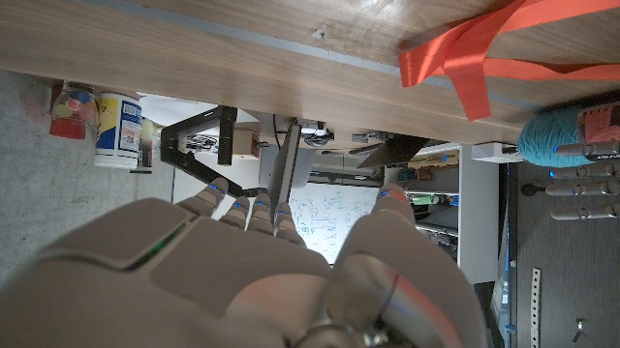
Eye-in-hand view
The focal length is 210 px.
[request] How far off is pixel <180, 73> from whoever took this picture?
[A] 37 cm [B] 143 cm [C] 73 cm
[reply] A
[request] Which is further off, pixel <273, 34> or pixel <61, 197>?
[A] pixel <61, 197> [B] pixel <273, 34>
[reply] A
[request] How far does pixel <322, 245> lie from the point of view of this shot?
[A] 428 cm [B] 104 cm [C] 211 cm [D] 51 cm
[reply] C
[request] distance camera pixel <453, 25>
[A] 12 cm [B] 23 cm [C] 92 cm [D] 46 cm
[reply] B
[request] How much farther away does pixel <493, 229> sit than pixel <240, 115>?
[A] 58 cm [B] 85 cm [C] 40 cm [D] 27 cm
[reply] B
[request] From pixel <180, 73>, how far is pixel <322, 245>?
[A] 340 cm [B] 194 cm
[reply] B
